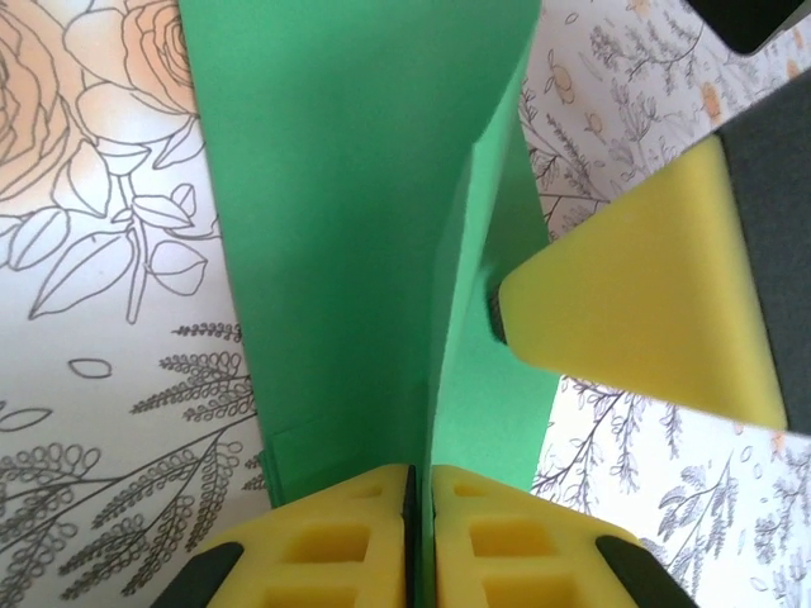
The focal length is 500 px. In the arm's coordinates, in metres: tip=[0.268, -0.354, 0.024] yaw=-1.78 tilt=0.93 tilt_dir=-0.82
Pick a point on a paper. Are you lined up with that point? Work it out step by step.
Paper: pixel (342, 228)
Spot straight below the gripper: (393, 482)
Error right in the picture ≈ -0.016 m
Error up in the picture ≈ 0.049 m
Picture right, in the arm's axes = (cos(yaw), sin(yaw)) = (cos(-1.78), sin(-1.78)) = (-0.208, -0.978)
Picture up, in the arm's axes = (-sin(yaw), cos(yaw)) = (0.978, -0.208)
Move = error right × picture right + error up × picture up = -0.016 × (-0.208, -0.978) + 0.049 × (0.978, -0.208) = (0.051, 0.005) m
Target = tip + move = (0.268, -0.354) + (0.051, 0.005) = (0.319, -0.349) m
Distance to move = √(0.051² + 0.005²) = 0.051 m
Lined up (within 0.02 m)? 0.051 ≥ 0.02, so no
